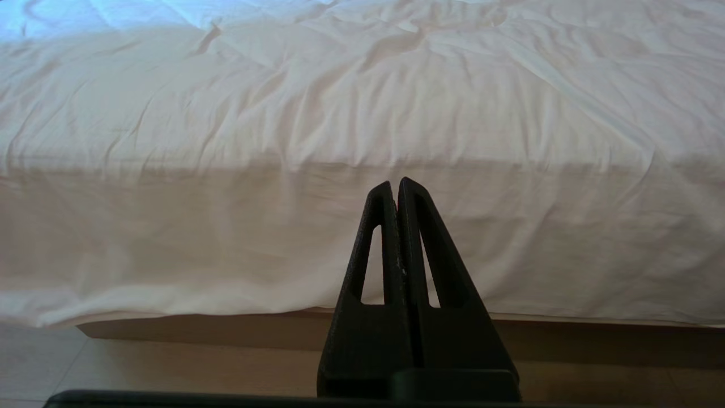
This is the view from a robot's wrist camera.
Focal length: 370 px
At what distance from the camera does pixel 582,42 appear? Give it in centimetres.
I'd estimate 47.8 centimetres.
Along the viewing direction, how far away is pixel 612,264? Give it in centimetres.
39.7 centimetres or so.
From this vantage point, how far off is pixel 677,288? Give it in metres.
It's roughly 0.410 metres from the lens.
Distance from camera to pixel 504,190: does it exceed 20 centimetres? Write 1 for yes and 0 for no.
1
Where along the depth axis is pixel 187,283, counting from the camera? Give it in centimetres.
I'd say 48.5 centimetres.
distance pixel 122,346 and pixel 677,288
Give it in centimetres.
I get 98.0 centimetres.
